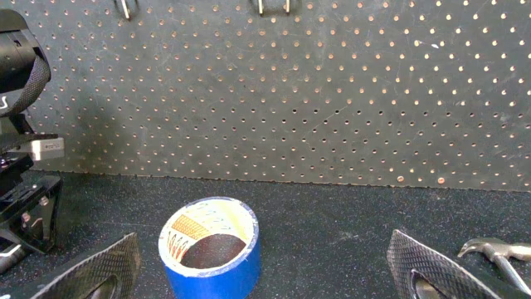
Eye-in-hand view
<question>lateral/vertical alignment correction for the hammer at (x=499, y=250)
In centimeters, please. Answer in JSON. Count left and down as positive.</question>
<answer>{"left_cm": -22.2, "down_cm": 13.1}</answer>
<question>Determine the displacement, expressed in the gripper frame, that brings the fingertips to the tape roll at (x=209, y=242). In centimeters, please. Answer in JSON. Use signs: + is left and down and forward.</question>
<answer>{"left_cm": 6.1, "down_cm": 14.9, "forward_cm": 13.6}</answer>
<question>If I'm looking through this camera, how far away is the hammer at (x=499, y=250) in centimeters? Answer in JSON.</question>
<answer>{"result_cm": 25.8}</answer>
